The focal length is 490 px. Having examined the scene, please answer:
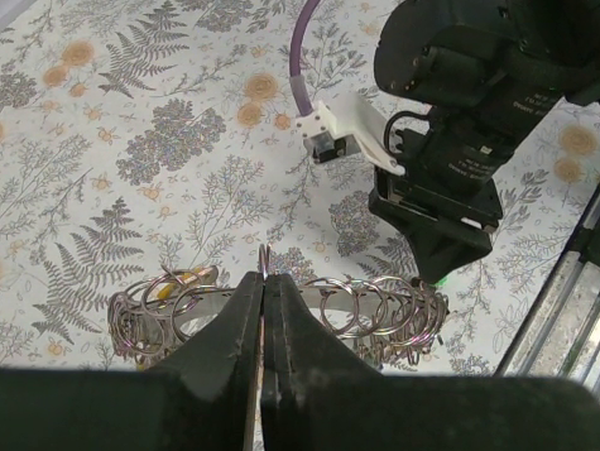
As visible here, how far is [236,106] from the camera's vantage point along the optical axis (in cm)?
56.2

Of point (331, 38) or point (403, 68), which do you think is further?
point (331, 38)

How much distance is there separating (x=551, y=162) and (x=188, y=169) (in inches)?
15.39

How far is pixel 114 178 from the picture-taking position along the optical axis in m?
0.53

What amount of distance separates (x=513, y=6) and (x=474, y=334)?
29.9 cm

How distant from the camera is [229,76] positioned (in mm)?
579

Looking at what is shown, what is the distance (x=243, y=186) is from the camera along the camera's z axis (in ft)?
1.72

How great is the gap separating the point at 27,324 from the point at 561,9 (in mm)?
502

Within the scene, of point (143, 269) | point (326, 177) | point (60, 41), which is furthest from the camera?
point (60, 41)

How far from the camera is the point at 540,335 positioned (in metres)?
0.47

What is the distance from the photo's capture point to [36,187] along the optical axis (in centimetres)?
52.2

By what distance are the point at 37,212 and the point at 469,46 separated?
453mm

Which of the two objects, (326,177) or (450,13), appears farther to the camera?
(326,177)

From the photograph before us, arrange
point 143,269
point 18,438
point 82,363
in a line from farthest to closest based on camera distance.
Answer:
point 143,269
point 82,363
point 18,438

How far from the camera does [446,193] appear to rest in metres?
0.36

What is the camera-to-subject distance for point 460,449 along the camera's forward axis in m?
0.03

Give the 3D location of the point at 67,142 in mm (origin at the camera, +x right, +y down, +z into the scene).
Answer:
(-265, -95, 544)

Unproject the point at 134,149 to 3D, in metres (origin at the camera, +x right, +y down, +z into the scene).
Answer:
(-0.186, -0.085, 0.540)

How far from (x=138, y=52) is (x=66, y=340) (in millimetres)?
351

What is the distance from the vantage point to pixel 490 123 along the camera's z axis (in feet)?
1.02

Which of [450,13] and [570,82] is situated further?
[570,82]

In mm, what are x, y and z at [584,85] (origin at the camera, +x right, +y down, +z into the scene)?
(155, -76, 273)

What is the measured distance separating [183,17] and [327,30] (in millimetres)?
184
